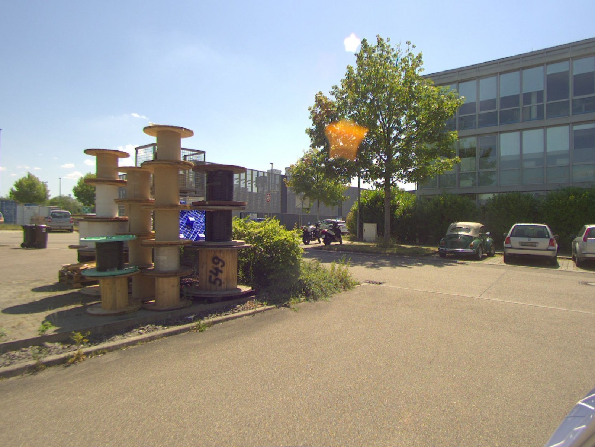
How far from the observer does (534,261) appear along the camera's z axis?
14.0m

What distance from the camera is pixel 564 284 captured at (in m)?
9.52

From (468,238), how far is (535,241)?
2244 millimetres

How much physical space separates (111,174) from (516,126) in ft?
76.0

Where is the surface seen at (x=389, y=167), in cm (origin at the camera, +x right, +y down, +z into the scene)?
(412, -242, 1651)

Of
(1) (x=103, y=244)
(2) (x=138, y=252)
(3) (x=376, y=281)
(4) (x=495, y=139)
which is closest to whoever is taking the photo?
(1) (x=103, y=244)

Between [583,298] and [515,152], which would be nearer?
[583,298]

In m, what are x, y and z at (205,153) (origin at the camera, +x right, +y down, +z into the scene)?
(-2.08, -1.51, 8.26)

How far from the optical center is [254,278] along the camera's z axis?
7583mm

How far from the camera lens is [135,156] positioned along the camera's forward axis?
7773mm

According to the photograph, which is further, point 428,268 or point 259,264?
point 428,268

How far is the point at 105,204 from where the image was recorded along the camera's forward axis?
6.94 m

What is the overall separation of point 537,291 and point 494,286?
2.80 feet

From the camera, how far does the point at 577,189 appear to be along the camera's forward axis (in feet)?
58.3

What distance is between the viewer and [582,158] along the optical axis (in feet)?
67.9

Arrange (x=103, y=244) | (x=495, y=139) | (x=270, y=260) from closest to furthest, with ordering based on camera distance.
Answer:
(x=103, y=244)
(x=270, y=260)
(x=495, y=139)

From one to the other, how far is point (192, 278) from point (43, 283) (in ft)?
10.5

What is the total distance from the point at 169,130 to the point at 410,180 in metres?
16.2

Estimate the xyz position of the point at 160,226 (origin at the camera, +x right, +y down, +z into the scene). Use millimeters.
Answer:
(-2209, 48, 5916)

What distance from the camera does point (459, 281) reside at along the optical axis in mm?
9394

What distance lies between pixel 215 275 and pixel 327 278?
2520 mm

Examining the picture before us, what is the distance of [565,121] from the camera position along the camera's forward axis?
69.1 ft

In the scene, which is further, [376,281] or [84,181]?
[376,281]
